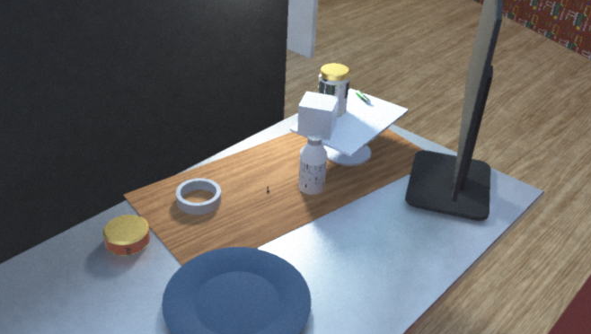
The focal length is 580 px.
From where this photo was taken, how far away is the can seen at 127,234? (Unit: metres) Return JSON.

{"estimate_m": 1.1}

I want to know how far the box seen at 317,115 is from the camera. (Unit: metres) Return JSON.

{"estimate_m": 1.2}

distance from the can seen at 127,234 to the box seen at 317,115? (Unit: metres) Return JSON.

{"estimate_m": 0.5}

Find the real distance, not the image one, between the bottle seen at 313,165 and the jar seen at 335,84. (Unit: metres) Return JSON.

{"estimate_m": 0.2}

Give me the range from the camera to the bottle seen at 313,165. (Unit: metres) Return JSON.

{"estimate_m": 1.2}

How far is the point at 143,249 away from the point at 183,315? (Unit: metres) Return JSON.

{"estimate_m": 0.2}

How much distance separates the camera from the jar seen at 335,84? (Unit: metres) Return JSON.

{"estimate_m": 1.3}

